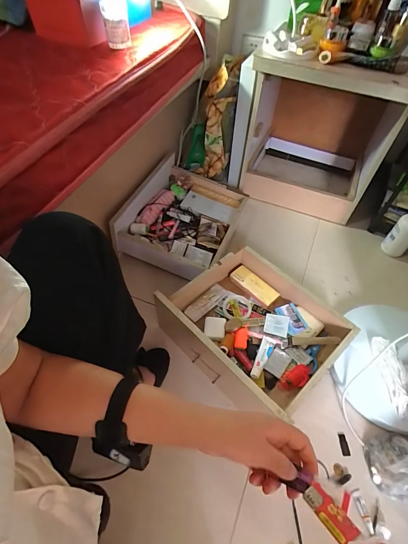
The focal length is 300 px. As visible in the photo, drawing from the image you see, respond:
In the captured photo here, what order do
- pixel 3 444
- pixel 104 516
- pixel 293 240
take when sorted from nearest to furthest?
pixel 3 444
pixel 104 516
pixel 293 240

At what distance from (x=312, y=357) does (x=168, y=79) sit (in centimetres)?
83.3

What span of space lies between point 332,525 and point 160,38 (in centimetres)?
101.9

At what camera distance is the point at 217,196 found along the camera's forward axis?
108.1cm

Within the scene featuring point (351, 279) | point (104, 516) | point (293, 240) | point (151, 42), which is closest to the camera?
point (104, 516)

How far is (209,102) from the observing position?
0.961 m

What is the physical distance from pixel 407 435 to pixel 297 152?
3.516 feet

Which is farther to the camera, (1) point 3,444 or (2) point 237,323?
(2) point 237,323

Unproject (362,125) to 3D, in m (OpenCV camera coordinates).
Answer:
(0.578, -0.531, 1.115)

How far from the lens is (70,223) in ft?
1.434

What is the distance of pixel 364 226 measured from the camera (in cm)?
109.3

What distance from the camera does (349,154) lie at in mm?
1205

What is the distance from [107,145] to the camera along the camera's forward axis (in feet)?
2.265

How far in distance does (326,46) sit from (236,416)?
97.7 cm

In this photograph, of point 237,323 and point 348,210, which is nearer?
point 237,323

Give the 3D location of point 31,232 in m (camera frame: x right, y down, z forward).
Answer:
(-0.243, -0.056, 0.430)

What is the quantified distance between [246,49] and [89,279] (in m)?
1.154

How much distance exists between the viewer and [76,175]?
620 millimetres

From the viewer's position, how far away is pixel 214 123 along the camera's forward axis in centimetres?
100.2

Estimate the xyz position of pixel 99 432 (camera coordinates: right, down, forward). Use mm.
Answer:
(-118, 182, 333)

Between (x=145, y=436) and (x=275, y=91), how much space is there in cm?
96.6

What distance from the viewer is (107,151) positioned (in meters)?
0.691
